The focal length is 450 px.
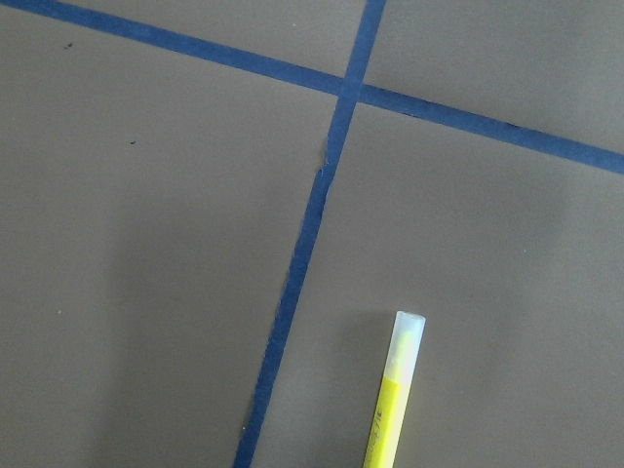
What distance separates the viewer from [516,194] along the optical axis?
0.24m

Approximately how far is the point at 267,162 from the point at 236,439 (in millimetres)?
160

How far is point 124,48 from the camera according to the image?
252 mm

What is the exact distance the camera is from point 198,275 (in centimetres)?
25.6

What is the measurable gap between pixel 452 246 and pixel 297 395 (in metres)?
0.12

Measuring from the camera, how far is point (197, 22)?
0.25 metres

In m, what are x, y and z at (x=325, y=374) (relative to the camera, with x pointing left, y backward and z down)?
(-0.007, -0.255, 0.081)

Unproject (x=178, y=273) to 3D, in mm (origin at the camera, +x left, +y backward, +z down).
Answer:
(76, -257, 23)

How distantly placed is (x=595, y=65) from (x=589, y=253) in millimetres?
100

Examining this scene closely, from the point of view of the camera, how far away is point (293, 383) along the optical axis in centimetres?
25.6

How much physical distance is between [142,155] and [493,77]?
19.7cm

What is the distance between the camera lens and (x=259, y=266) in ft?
0.83

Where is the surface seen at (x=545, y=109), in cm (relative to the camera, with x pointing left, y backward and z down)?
(-12.4, -24.1, -6.6)

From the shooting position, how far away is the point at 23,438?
267 millimetres

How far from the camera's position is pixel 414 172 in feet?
0.81

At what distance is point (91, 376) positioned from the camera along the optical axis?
0.862 feet

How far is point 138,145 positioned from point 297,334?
0.457ft

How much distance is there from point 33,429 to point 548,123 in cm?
34.2
